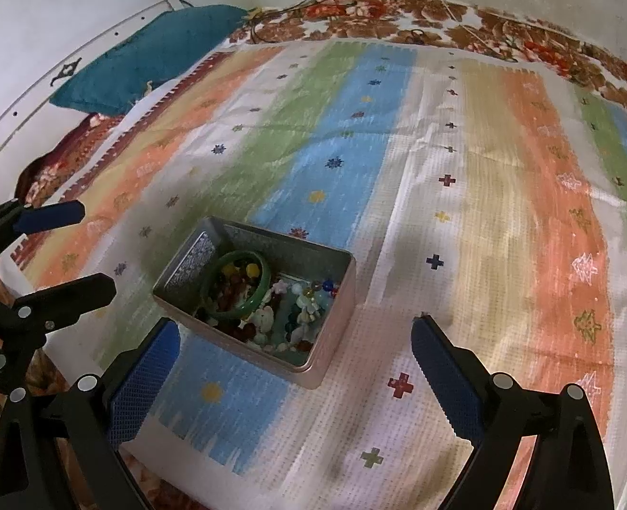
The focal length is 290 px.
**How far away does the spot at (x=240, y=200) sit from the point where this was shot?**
34.4 centimetres.

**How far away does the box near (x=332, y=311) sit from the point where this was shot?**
18.6 centimetres.

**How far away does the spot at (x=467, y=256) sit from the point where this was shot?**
25.3 centimetres.

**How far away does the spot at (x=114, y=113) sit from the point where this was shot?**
59.6 centimetres.

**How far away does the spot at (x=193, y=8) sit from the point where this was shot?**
71.8 centimetres.

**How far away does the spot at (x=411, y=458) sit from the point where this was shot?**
16.6 centimetres.

